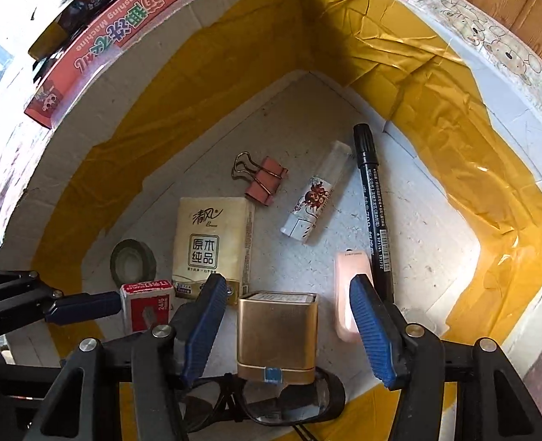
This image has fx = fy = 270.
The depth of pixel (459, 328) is 11.4 cm.
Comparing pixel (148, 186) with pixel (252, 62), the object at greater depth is pixel (148, 186).
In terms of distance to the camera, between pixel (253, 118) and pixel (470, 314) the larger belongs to pixel (253, 118).
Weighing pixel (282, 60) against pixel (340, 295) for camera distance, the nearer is pixel (340, 295).
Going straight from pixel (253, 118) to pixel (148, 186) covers 10.3 cm.
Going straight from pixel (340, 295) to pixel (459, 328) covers 7.6 cm.
